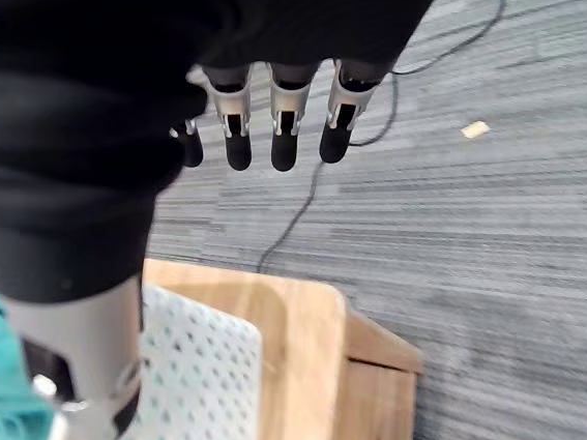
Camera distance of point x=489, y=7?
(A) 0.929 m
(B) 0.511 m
(A)
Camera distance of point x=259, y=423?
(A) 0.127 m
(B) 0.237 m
(B)
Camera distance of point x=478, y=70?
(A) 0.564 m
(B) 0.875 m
(B)
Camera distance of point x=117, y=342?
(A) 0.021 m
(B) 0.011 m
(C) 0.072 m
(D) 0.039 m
(C)
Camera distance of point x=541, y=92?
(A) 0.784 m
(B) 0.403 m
(A)
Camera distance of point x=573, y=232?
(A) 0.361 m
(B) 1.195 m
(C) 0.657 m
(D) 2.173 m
(C)
